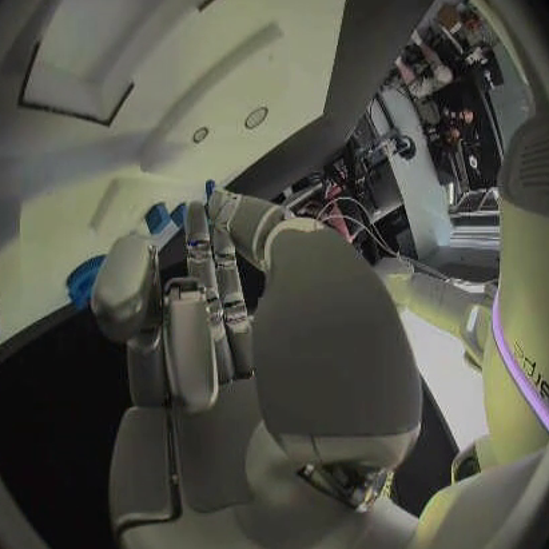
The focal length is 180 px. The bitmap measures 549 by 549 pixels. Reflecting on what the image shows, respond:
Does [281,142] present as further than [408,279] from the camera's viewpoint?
No

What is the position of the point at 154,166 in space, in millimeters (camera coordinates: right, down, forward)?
(-88, -64, 105)

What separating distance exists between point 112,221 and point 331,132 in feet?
1.20

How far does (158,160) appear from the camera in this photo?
103 mm

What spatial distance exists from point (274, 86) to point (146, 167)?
0.11m

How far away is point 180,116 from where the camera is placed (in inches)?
3.25

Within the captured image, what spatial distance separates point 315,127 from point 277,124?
0.348 feet

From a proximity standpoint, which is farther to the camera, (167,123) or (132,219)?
(132,219)

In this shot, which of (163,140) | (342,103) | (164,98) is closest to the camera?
(164,98)

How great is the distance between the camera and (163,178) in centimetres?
12.5

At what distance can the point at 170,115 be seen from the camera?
3.04 inches

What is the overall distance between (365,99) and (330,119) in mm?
71

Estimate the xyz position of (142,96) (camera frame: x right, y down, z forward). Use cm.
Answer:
(-6.3, -7.0, 5.5)

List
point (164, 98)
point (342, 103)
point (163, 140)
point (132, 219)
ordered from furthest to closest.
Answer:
point (342, 103) → point (132, 219) → point (163, 140) → point (164, 98)

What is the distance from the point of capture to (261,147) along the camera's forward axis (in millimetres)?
198

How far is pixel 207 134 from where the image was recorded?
114 mm

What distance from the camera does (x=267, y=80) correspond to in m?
0.10

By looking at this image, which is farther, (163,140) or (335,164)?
(335,164)

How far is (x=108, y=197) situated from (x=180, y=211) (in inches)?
3.66

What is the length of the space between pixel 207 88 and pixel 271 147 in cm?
15.5

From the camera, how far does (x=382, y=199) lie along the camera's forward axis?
3.887 ft

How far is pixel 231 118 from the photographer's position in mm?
114

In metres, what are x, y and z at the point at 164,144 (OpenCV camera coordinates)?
(-0.073, -0.070, 0.094)
